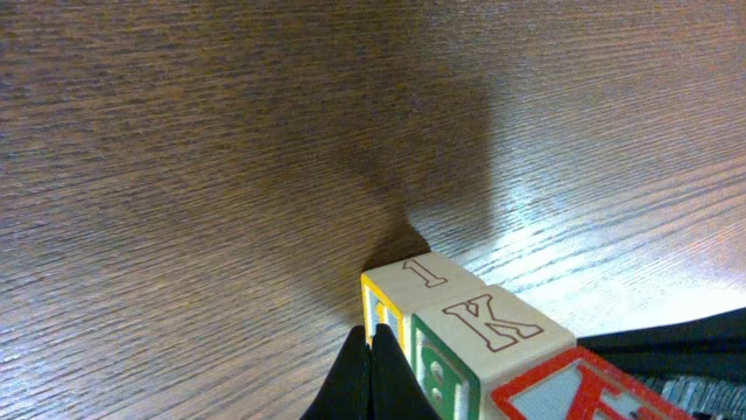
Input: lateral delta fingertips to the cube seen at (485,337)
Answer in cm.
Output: Right: 2.9 cm.
